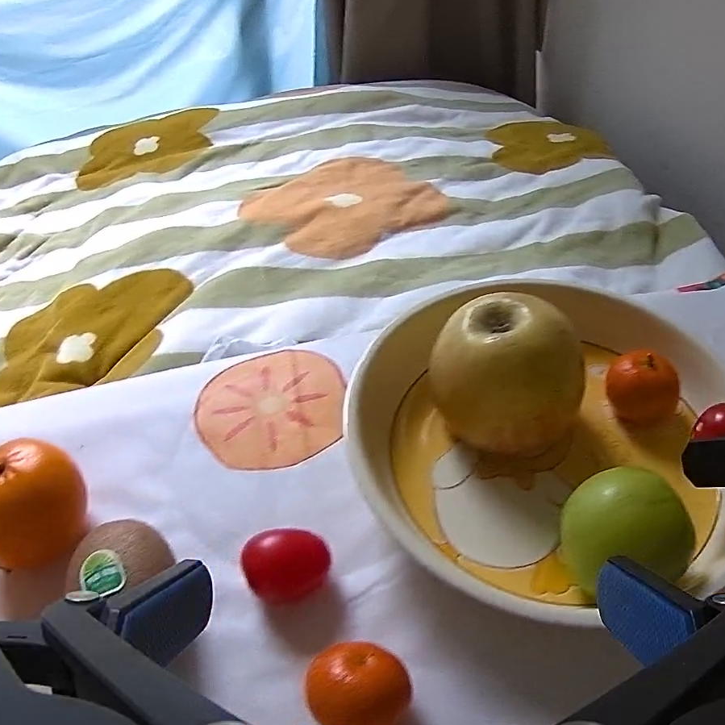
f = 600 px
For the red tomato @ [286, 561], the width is 3.5 centimetres.
